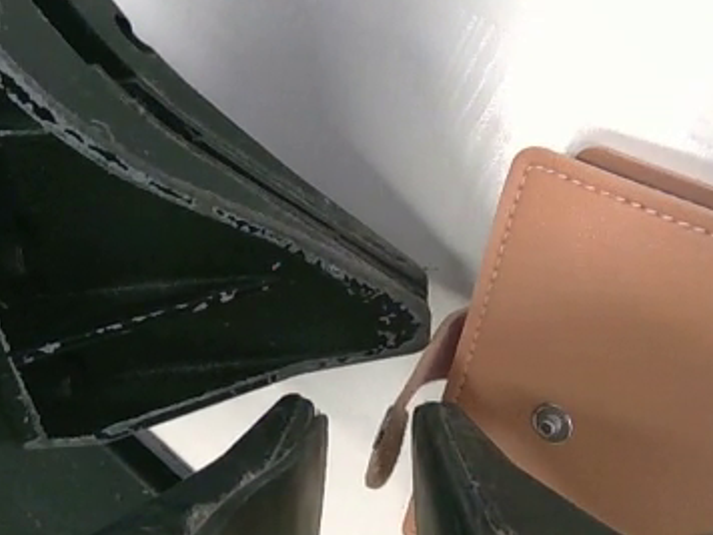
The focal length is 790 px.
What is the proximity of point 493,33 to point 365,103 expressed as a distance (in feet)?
0.117

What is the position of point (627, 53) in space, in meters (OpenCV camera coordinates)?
(0.053, -0.042, 0.154)

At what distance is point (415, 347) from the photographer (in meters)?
0.167

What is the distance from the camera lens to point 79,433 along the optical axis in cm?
14.9

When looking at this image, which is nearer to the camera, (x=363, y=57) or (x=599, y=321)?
(x=599, y=321)

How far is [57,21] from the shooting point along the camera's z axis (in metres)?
0.131

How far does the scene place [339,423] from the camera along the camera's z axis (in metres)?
0.219

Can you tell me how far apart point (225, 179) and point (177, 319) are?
3.0 cm

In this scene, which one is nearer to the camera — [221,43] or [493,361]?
[493,361]

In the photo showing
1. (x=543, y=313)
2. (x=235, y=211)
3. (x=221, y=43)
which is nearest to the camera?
(x=235, y=211)

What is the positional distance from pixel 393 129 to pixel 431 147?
1.1cm

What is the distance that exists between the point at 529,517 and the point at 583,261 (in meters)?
0.080

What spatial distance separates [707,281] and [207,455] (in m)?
0.169

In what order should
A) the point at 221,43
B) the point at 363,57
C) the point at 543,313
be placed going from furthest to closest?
the point at 221,43 > the point at 363,57 > the point at 543,313

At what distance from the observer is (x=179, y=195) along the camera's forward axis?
0.426 feet

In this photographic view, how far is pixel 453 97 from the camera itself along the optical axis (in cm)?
17.6

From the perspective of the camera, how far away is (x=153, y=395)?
154 mm

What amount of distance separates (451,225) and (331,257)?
0.045 meters

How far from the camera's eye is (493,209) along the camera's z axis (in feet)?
0.583

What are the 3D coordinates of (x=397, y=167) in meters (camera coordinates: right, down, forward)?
(0.010, -0.024, 0.188)

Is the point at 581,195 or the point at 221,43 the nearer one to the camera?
the point at 581,195

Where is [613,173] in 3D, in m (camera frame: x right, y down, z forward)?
(0.049, -0.018, 0.148)

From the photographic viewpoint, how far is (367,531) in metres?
0.224
